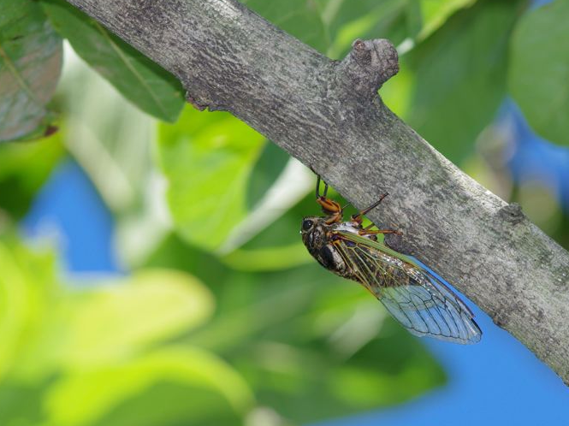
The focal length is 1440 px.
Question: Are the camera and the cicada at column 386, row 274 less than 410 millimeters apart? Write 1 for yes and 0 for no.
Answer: 1

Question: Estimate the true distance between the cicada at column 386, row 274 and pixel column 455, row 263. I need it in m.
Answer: About 0.092 meters.

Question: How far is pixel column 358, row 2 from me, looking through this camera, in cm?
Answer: About 29.6 centimeters.

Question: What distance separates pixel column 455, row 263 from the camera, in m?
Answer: About 0.226 meters.

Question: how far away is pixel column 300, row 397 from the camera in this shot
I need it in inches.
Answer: About 18.4 inches.

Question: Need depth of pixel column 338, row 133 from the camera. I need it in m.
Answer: About 0.228 meters.

